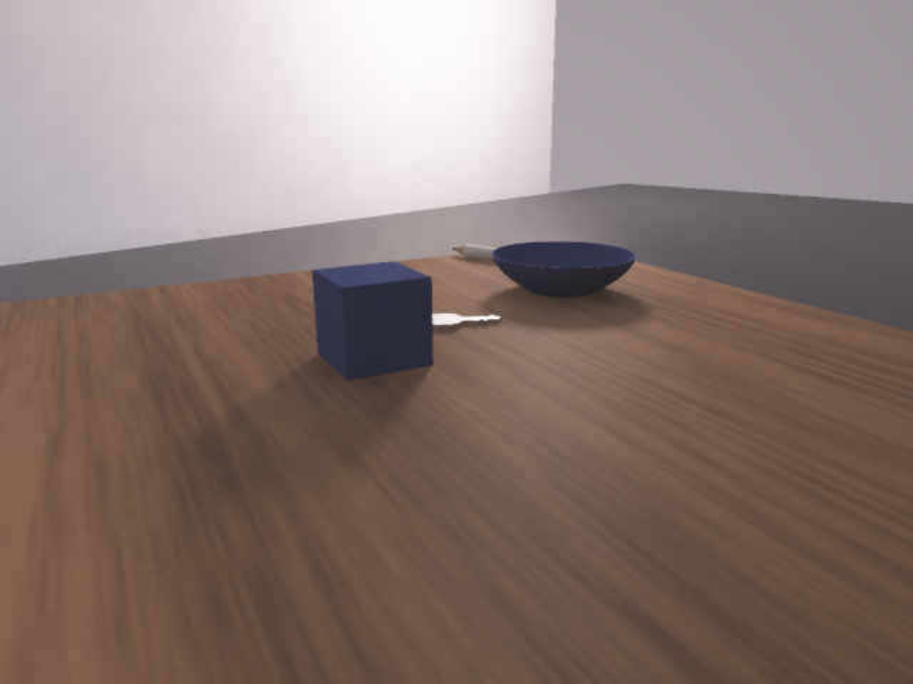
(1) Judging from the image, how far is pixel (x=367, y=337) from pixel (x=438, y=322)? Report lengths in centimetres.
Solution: 7.6 centimetres.
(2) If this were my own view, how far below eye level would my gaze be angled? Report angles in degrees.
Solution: 18 degrees.
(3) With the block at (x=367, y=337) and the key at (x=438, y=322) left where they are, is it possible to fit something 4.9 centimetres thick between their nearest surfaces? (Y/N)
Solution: N.
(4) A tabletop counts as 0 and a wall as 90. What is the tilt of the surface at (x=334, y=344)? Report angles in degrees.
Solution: 90 degrees.
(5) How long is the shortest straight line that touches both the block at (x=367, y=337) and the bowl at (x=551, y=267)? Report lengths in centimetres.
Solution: 9.7 centimetres.
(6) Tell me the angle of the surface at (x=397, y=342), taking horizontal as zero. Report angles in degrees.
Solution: 90 degrees.
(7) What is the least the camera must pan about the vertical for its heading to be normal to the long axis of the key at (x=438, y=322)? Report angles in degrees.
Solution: 7 degrees.
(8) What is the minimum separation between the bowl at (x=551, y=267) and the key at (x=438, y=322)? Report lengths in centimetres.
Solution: 4.4 centimetres.
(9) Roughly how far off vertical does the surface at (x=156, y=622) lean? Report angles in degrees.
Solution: 90 degrees.
